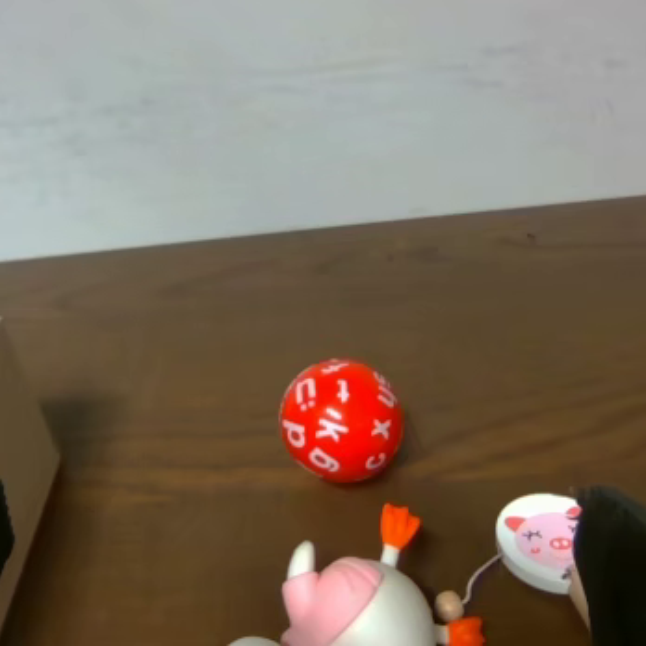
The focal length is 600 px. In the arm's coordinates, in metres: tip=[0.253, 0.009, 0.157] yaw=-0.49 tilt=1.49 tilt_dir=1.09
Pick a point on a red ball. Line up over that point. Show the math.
Red ball: pixel (340, 407)
Spot straight below the gripper: below the picture
Error right in the picture ≈ 0.007 m
Error up in the picture ≈ 0.161 m
Picture right, in the arm's axes = (cos(yaw), sin(yaw)) = (cos(-0.49), sin(-0.49)) = (0.882, -0.471)
Picture up, in the arm's axes = (-sin(yaw), cos(yaw)) = (0.471, 0.882)
Move = error right × picture right + error up × picture up = 0.007 × (0.882, -0.471) + 0.161 × (0.471, 0.882) = (0.082, 0.139) m
Goal = tip + move = (0.253, 0.009) + (0.082, 0.139) = (0.335, 0.148) m
Distance to move = √(0.082² + 0.139²) = 0.161 m
Lined up to begin with (within 0.02 m)? 0.161 ≥ 0.02, so no
